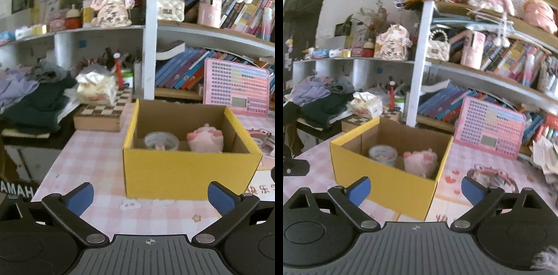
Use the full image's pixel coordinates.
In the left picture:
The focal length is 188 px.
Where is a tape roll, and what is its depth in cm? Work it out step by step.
Location: (161, 141)
Edge pixels: (143, 140), (179, 141)
Span in pixels = sqrt((179 - 143)**2 + (141 - 140)**2) = 36 px
Real span ~ 8.5 cm
Distance = focal length * real span / span in pixels = 188 * 8.5 / 36 = 44.4 cm
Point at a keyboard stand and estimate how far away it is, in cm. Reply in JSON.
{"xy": [13, 189], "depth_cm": 79.5}
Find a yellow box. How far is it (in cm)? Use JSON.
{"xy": [188, 176], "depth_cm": 31.1}
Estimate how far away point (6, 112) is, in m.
0.480
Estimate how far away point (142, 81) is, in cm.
73.0
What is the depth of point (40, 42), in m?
0.855
